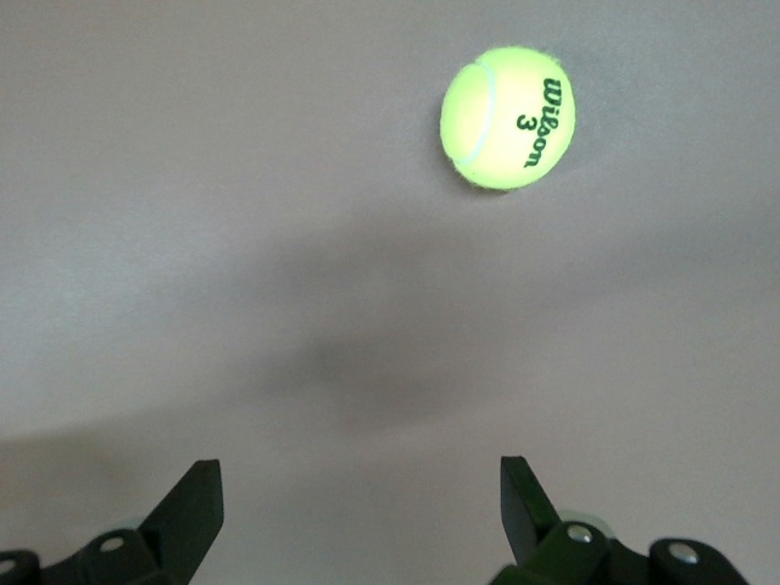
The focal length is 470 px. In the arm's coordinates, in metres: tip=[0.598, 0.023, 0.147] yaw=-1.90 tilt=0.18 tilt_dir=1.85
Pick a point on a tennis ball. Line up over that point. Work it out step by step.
Tennis ball: pixel (507, 109)
Going straight down, the gripper lands at: (408, 335)
Gap right in the picture ~ 0.053 m
Gap up in the picture ~ 0.129 m
Picture right, in the arm's axes = (cos(yaw), sin(yaw)) = (cos(-1.90), sin(-1.90)) = (-0.323, -0.946)
Picture up, in the arm's axes = (-sin(yaw), cos(yaw)) = (0.946, -0.323)
Move = gap right * picture right + gap up * picture up = 0.053 * (-0.323, -0.946) + 0.129 * (0.946, -0.323) = (0.105, -0.092) m
New position = tip + move = (0.598, 0.023) + (0.105, -0.092) = (0.703, -0.069) m
Length of the move = sqrt(0.105**2 + (-0.092)**2) = 0.140 m
Lined up before the move (within 0.02 m)? 0.140 >= 0.02, so no
